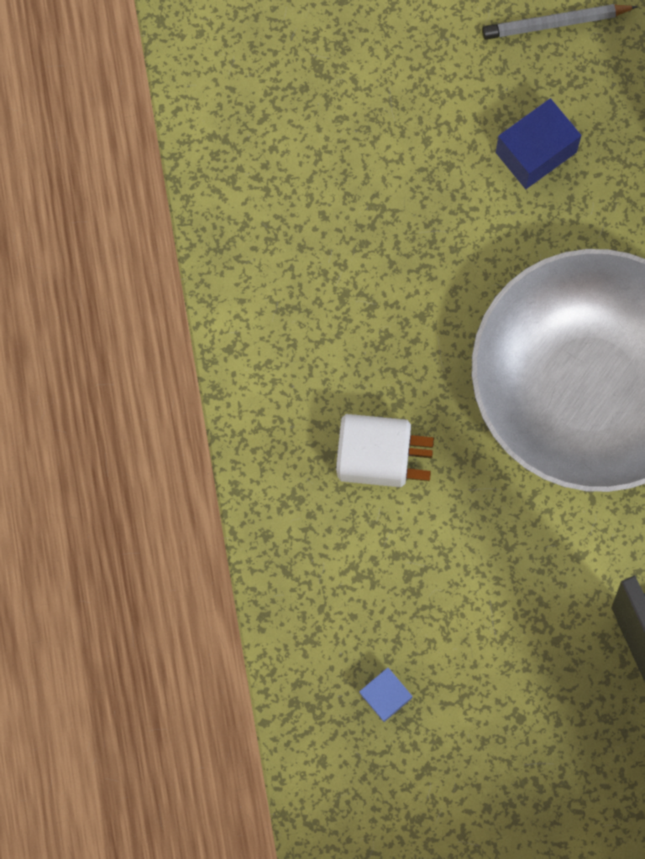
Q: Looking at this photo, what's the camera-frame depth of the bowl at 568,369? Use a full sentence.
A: From the viewpoint of this photo, the bowl at 568,369 is 117 cm away.
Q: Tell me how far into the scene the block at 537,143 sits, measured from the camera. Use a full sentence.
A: Seen from the camera, the block at 537,143 lies at a depth of 117 cm.
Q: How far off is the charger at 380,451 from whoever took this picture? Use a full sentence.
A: From the lens, the charger at 380,451 is about 113 cm away.
